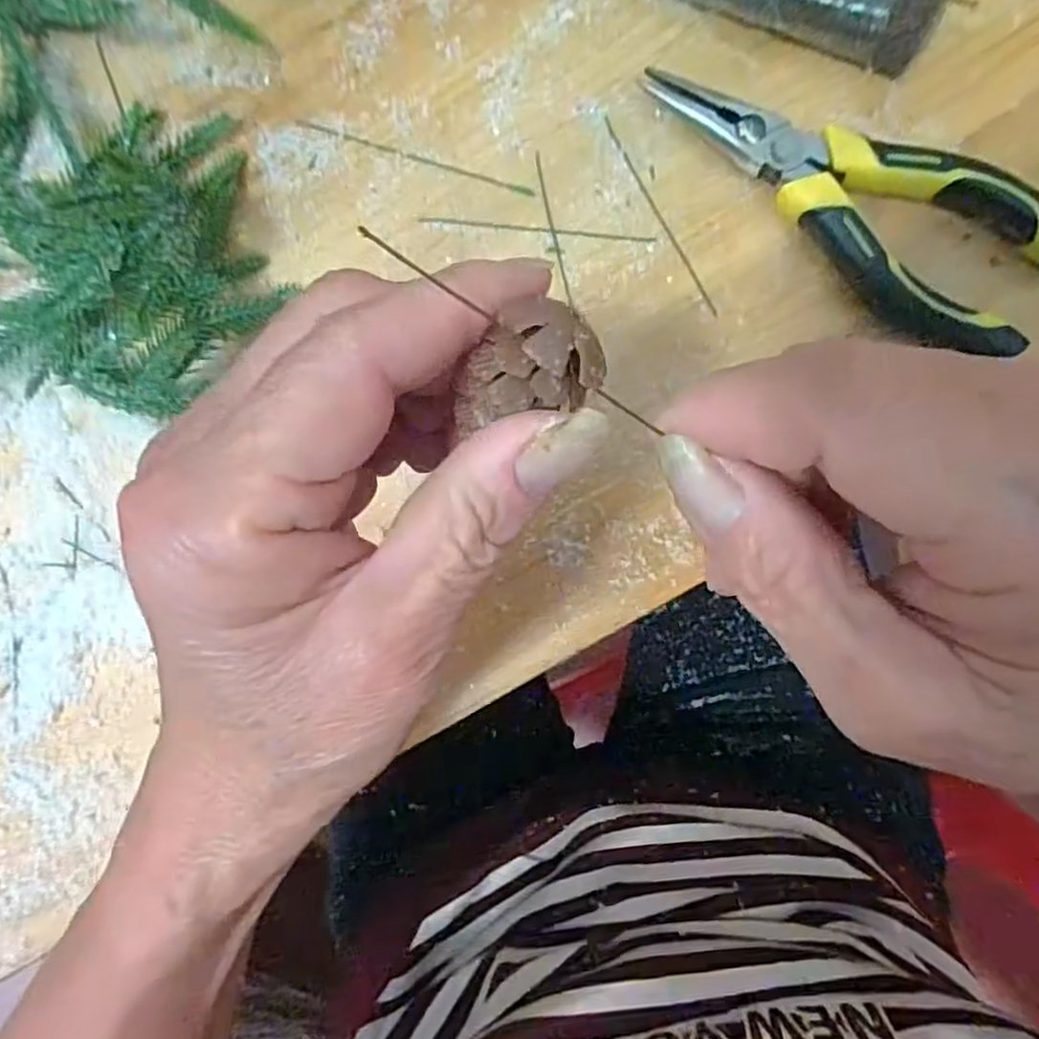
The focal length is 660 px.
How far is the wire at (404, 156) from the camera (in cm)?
25.9
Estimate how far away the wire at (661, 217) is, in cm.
25.0
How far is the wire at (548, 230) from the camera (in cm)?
25.3
